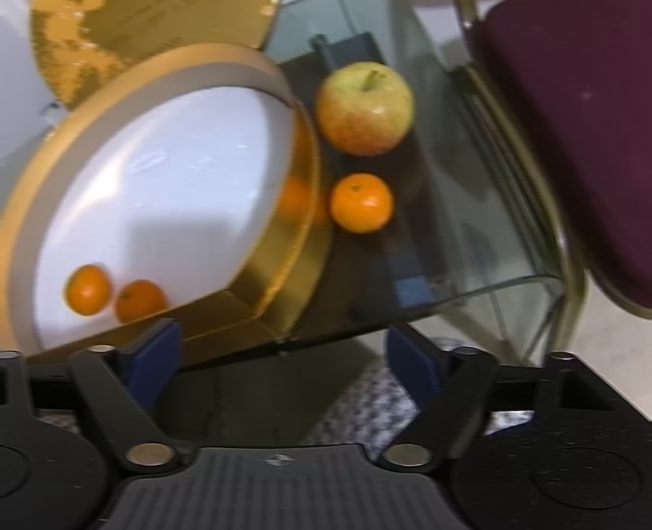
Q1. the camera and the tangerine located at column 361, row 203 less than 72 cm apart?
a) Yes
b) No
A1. a) Yes

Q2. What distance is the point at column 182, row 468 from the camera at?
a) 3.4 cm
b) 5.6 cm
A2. b) 5.6 cm

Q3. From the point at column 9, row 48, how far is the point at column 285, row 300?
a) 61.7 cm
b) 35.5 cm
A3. a) 61.7 cm

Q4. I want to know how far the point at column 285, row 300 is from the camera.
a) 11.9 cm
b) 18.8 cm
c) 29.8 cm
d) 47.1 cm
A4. c) 29.8 cm

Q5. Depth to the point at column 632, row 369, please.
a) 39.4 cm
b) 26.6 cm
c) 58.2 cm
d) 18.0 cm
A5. c) 58.2 cm

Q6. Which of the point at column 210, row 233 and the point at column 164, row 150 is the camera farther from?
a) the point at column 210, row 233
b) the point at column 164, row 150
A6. b) the point at column 164, row 150

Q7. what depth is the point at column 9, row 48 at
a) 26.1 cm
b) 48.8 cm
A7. b) 48.8 cm

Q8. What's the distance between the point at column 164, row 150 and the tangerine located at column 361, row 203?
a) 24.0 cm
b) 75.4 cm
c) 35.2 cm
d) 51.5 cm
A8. a) 24.0 cm

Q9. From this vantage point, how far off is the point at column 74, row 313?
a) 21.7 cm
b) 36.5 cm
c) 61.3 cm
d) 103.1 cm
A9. b) 36.5 cm

